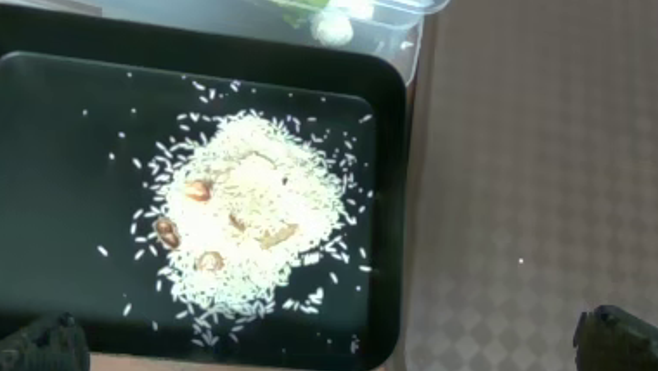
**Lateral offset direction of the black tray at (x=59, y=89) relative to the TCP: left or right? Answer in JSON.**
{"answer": "left"}

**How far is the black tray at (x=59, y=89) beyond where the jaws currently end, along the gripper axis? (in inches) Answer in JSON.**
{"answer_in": 10.3}

